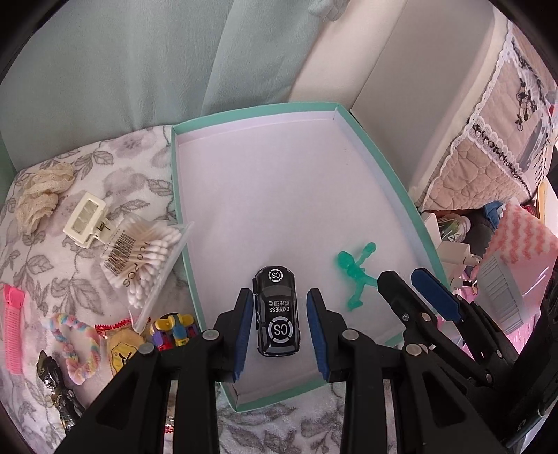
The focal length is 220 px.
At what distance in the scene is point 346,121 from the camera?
0.836 ft

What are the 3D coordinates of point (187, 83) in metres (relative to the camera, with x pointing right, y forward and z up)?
(-0.118, 0.206, 0.204)

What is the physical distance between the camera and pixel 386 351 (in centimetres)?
7.1

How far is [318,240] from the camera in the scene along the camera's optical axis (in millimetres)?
201

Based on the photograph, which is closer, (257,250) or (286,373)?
(286,373)

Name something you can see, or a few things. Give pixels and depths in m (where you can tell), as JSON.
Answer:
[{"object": "black toy car", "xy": [277, 310], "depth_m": 0.147}, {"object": "pink comb", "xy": [13, 324]}, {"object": "shallow box", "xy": [383, 182], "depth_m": 0.230}, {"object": "floral-patterned cloth", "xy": [45, 279]}, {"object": "lace scrunchie", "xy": [40, 195]}, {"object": "snack packet", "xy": [120, 351], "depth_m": 0.110}]

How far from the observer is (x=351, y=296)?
184 mm

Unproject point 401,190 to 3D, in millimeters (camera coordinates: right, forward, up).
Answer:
(139, 209, 56)

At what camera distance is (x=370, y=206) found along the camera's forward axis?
0.735 ft

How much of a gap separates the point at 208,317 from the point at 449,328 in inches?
10.59

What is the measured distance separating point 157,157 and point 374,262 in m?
0.29

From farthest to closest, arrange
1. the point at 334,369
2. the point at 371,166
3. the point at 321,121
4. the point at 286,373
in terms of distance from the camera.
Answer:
the point at 321,121 > the point at 371,166 > the point at 286,373 > the point at 334,369

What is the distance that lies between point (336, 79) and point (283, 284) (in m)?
0.33

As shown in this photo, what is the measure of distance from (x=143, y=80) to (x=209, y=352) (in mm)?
300

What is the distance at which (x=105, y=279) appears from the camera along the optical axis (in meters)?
0.15

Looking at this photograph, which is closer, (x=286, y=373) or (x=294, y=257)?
(x=286, y=373)

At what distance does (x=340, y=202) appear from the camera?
221 millimetres

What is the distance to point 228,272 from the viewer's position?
7.08 inches
